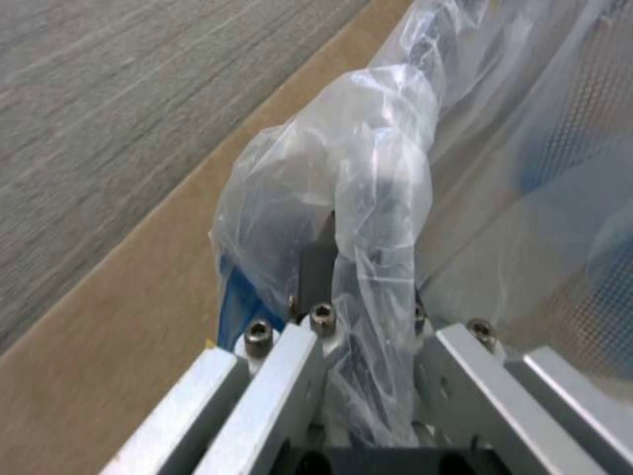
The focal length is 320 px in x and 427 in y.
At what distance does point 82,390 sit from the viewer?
14.87 inches

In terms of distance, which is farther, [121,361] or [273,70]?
[273,70]

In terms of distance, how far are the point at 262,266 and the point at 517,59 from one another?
15.0 cm

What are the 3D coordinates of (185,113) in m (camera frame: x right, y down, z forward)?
(-0.236, -0.171, 0.577)

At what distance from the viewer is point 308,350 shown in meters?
0.085

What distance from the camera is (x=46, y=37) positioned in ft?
1.764

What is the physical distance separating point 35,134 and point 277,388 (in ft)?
1.946

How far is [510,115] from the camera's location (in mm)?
175

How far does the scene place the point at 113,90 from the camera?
545 mm

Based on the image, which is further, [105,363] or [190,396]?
[105,363]

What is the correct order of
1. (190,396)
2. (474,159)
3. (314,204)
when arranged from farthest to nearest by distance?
(474,159) → (314,204) → (190,396)

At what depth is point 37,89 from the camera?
501mm

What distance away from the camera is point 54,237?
434 mm

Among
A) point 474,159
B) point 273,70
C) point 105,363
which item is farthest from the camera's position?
point 273,70

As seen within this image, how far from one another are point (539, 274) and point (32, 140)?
63.7cm

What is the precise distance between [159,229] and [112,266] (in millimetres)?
72

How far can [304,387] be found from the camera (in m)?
0.083

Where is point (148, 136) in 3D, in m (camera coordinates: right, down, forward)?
(-0.282, -0.131, 0.536)

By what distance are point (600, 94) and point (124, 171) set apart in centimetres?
55.9

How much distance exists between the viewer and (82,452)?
0.357 meters

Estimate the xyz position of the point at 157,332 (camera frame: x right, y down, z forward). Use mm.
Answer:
(-212, 92, 426)

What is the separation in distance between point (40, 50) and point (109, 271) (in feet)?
1.089

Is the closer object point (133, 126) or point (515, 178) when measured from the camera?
point (515, 178)
